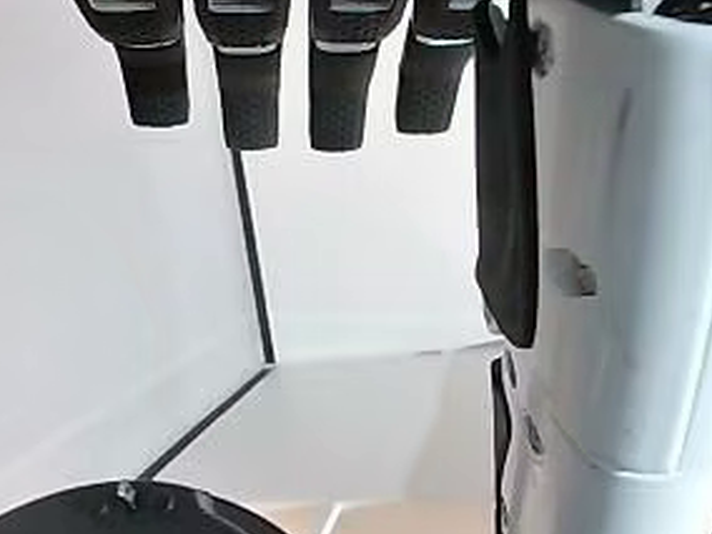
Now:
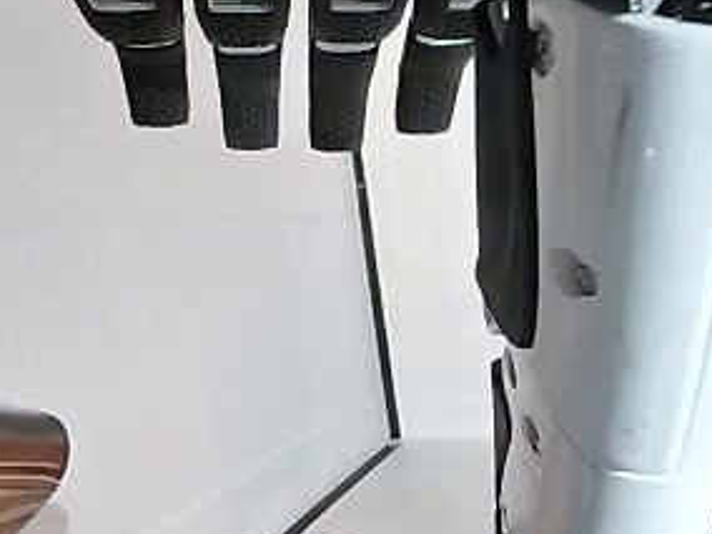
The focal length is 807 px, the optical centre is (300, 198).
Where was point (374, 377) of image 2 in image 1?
[247, 301]
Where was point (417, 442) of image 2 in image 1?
[292, 365]
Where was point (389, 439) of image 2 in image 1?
[263, 365]
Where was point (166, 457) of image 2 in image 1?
[5, 400]
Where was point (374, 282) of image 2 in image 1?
[240, 207]
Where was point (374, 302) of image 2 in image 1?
[240, 227]
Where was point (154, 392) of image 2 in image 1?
out of view
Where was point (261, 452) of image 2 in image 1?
[118, 387]
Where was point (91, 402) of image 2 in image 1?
out of view
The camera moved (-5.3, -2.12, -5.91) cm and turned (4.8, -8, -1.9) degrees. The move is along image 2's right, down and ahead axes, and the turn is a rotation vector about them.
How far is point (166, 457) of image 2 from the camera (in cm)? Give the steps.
Same point in image 1: (5, 400)
Lens distortion: small
With the camera's turn undone = (5, 400) rotated by (-4.8, 8, 1.9) degrees = (115, 456)
Shift in x = 115 - 166 = -51 px
Pixels from centre = 115 - 300 = -185 px
Depth = (focal length * move right - pixels from centre * move ahead) / shift = (807 * (-5.3) - (-185) * (-5.91)) / (-51) = (-4277.1 - 1093.35) / (-51) = -5370.45 / (-51) = 105.3 cm
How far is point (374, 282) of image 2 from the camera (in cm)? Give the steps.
Same point in image 1: (240, 207)
Lens distortion: small
With the camera's turn undone = (240, 207) rotated by (-4.8, 8, 1.9) degrees = (351, 275)
Shift in x = 351 - 374 = -23 px
Pixels from centre = 351 - 300 = 51 px
Depth = (focal length * move right - pixels from centre * move ahead) / shift = (807 * (-5.3) - 51 * (-5.91)) / (-23) = (-4277.1 - (-301.41)) / (-23) = -3975.69 / (-23) = 172.9 cm
